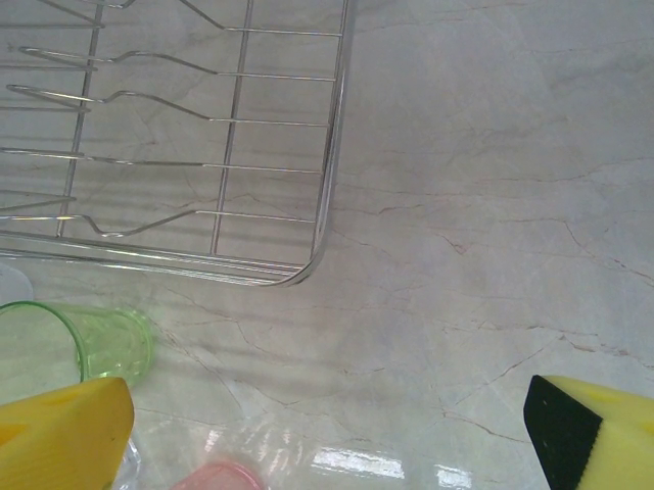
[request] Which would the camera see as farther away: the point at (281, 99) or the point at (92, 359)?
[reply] The point at (281, 99)
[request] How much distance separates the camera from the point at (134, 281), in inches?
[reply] About 11.1 in
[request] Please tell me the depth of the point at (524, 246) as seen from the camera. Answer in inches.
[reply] About 9.7 in
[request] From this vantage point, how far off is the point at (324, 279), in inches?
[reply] About 10.3 in
